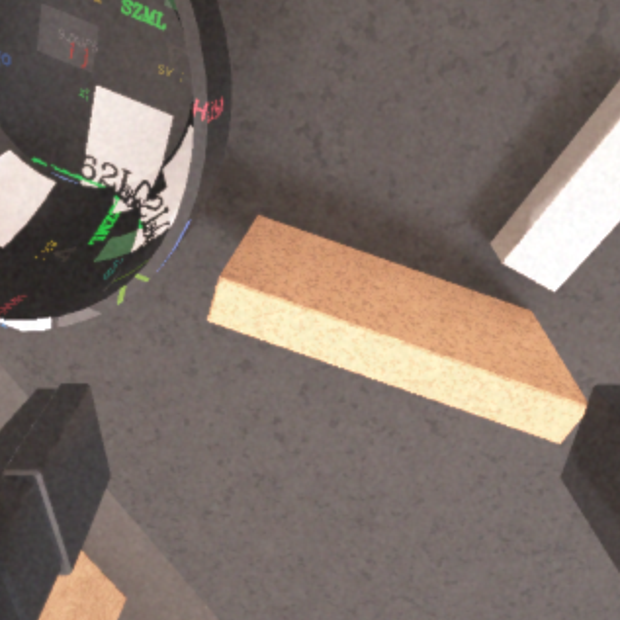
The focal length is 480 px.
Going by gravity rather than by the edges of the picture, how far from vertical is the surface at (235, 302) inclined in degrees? 90
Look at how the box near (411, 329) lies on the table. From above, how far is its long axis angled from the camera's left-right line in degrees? 19
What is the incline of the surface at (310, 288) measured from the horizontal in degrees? 90
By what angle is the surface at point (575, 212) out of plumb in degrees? 90
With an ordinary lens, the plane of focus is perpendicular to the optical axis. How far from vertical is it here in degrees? 60
